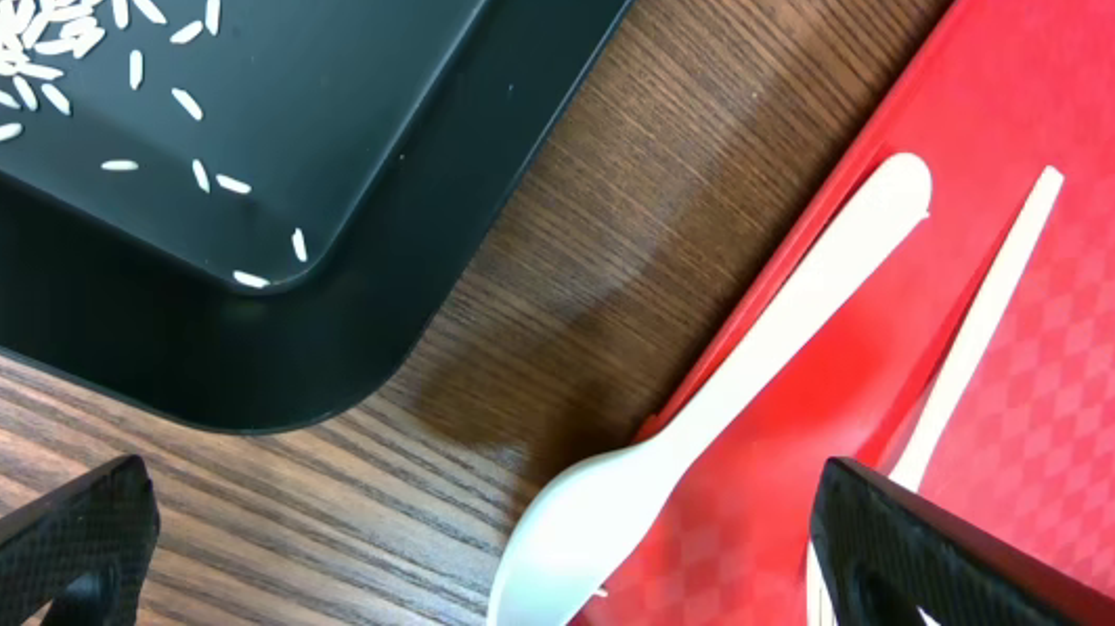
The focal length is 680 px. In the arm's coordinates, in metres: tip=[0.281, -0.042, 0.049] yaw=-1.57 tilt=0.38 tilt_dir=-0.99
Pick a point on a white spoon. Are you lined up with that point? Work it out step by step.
White spoon: pixel (583, 524)
Spot straight below the gripper: (398, 334)
Gap right in the image ≈ 0.034 m
Gap up in the image ≈ -0.037 m
Image right, in the arm's axes = (cos(yaw), sin(yaw)) = (cos(-1.57), sin(-1.57)) = (0.001, -1.000)
Image up, in the arm's axes = (-sin(yaw), cos(yaw)) = (1.000, 0.001)
Move = gap right × image right + gap up × image up = 0.034 × (0.001, -1.000) + (-0.037) × (1.000, 0.001) = (-0.037, -0.034) m
New position = tip + move = (0.281, -0.042) + (-0.037, -0.034) = (0.244, -0.076) m
Length of the move = √((-0.037)² + (-0.034)²) = 0.050 m
Lined up (within 0.02 m)? 0.050 ≥ 0.02, so no
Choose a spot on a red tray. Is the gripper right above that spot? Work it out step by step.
Red tray: pixel (1025, 93)
Spot straight below the gripper: (398, 334)
Gap right in the image ≈ 0.178 m
Gap up in the image ≈ 0.055 m
Image right, in the arm's axes = (cos(yaw), sin(yaw)) = (cos(-1.57), sin(-1.57)) = (0.001, -1.000)
Image up, in the arm's axes = (-sin(yaw), cos(yaw)) = (1.000, 0.001)
Move = gap right × image right + gap up × image up = 0.178 × (0.001, -1.000) + 0.055 × (1.000, 0.001) = (0.055, -0.178) m
New position = tip + move = (0.281, -0.042) + (0.055, -0.178) = (0.336, -0.220) m
Length of the move = √(0.055² + (-0.178)²) = 0.186 m
Lined up (within 0.02 m)? 0.186 ≥ 0.02, so no
